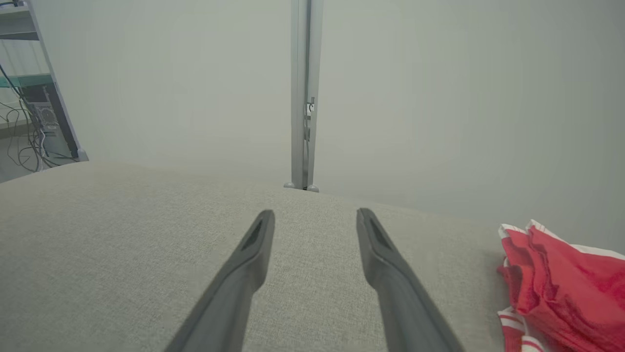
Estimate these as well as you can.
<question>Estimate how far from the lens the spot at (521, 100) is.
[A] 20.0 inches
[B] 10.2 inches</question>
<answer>[A] 20.0 inches</answer>
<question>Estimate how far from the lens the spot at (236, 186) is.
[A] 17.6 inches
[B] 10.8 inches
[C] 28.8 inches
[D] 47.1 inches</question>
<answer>[A] 17.6 inches</answer>
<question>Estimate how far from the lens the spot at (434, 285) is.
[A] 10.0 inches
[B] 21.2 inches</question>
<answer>[A] 10.0 inches</answer>
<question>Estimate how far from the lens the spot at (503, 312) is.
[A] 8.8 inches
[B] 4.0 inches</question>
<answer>[A] 8.8 inches</answer>
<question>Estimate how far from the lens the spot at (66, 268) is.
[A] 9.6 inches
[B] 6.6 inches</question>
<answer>[A] 9.6 inches</answer>
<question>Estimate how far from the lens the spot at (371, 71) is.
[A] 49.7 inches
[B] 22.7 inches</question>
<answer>[B] 22.7 inches</answer>
